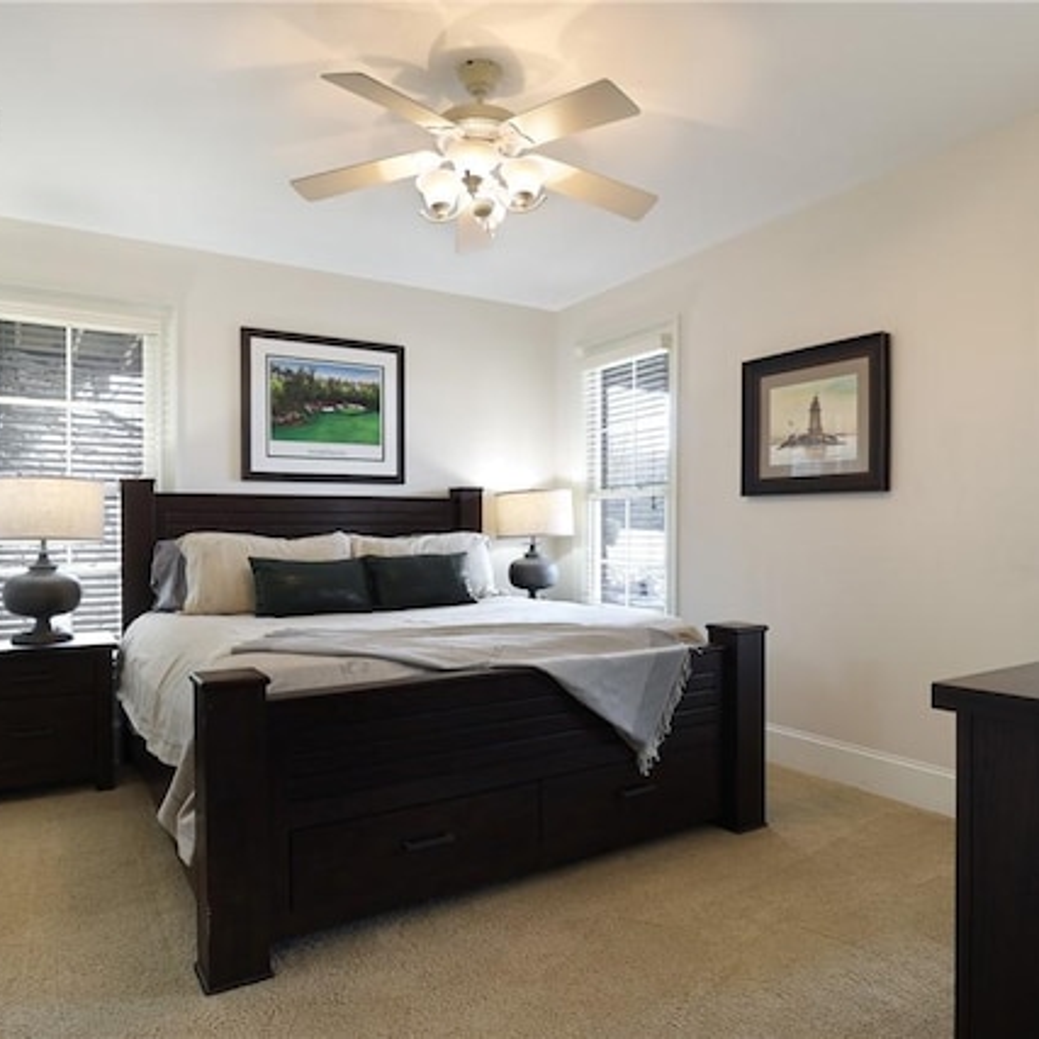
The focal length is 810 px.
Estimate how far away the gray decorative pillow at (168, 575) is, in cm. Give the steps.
Edge pixels: (168, 539), (168, 612)
Physical size ≈ 34.2 cm
Size in pixels = 612 - 539 = 73 px
Depth = focal length * physical size / size in pixels = 810 * 34.2 / 73 = 379.5 cm
